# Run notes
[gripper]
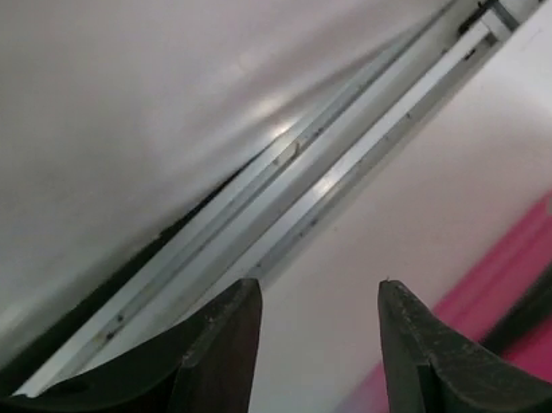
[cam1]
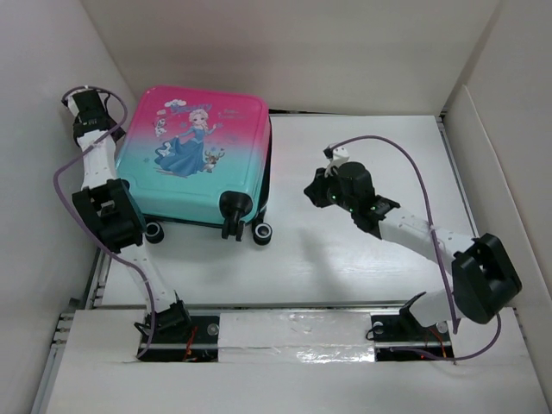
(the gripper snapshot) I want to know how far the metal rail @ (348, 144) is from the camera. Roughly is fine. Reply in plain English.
Looks like 32 cm.
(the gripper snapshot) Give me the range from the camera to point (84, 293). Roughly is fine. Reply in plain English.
It's about 31 cm away.
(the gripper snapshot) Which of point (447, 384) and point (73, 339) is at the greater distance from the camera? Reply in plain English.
Point (73, 339) is more distant.
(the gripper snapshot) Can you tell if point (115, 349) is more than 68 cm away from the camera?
no
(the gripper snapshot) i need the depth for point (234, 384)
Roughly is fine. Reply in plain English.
Point (234, 384) sits about 11 cm away.
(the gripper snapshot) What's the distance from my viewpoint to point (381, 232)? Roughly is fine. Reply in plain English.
Its depth is about 31 cm.
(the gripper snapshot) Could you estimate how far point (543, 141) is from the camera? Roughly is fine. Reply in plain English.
32 cm, roughly.
